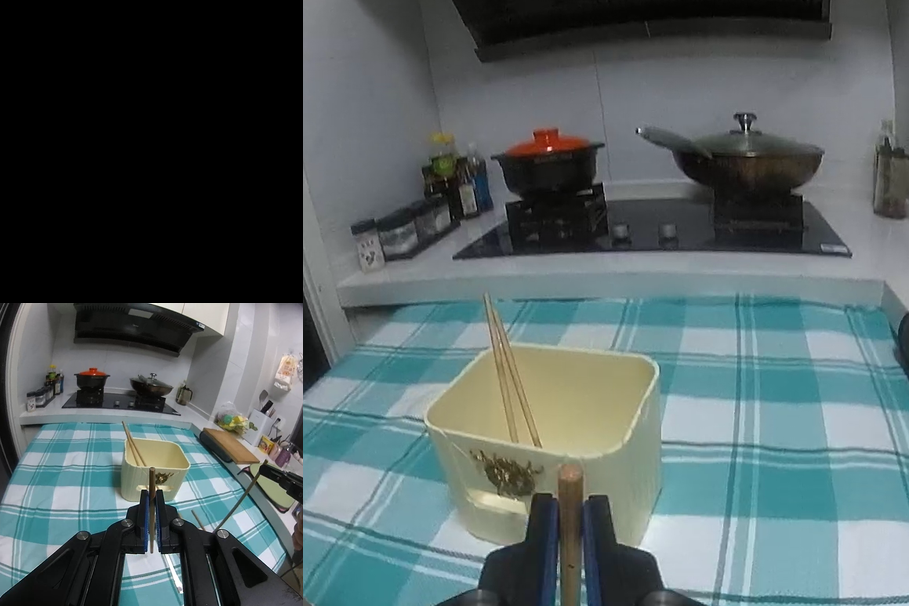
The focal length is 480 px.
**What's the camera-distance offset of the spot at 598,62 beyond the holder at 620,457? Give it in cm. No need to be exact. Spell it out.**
eighty-six centimetres

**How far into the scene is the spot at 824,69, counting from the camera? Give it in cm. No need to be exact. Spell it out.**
one hundred three centimetres

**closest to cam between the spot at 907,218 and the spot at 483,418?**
the spot at 483,418

